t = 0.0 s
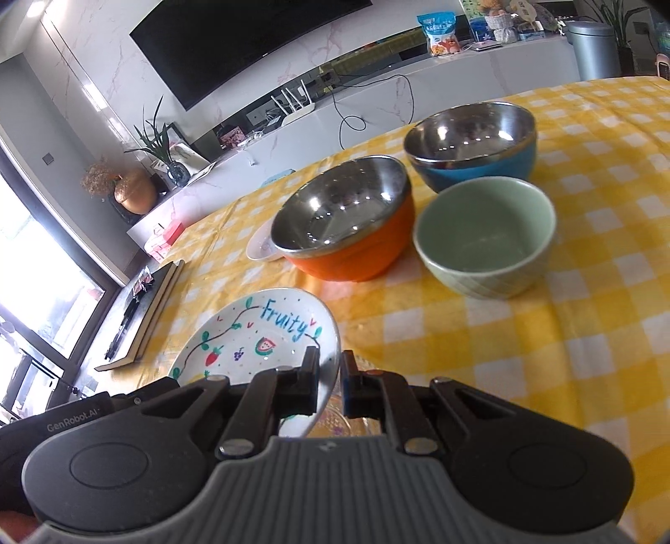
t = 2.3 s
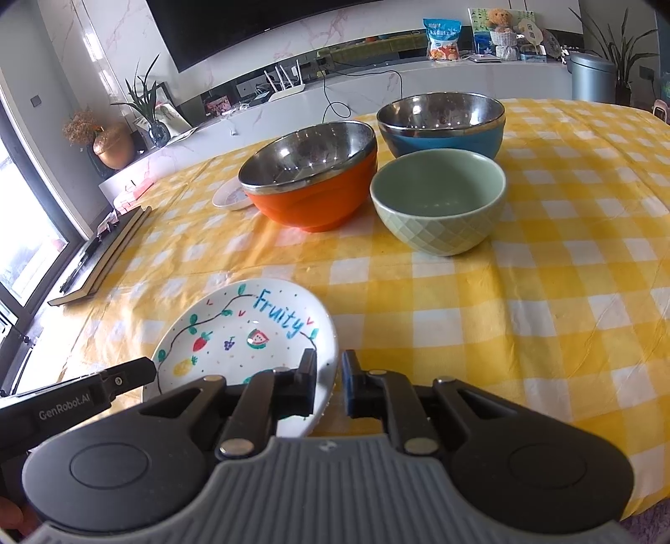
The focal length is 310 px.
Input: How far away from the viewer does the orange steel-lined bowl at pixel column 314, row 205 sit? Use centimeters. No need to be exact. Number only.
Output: 24
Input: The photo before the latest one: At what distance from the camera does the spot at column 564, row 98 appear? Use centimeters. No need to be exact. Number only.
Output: 31
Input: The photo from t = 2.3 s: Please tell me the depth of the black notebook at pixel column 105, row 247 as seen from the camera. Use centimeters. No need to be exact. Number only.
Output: 40
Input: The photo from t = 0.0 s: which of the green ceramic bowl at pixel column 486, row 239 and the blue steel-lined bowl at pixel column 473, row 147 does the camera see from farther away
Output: blue steel-lined bowl
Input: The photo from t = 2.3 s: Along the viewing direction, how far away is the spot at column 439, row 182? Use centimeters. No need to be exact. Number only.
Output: 23
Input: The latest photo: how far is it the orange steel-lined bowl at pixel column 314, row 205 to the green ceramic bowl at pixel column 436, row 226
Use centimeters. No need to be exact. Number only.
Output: 10
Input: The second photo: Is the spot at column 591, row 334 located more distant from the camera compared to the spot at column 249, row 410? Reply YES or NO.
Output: YES
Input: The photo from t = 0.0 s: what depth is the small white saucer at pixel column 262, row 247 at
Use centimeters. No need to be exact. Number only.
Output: 40
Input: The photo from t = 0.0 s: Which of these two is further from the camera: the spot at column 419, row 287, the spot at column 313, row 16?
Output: spot at column 313, row 16
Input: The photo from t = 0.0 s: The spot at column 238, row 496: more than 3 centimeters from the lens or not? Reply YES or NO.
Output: YES
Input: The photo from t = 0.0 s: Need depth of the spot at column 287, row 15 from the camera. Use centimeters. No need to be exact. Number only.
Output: 110
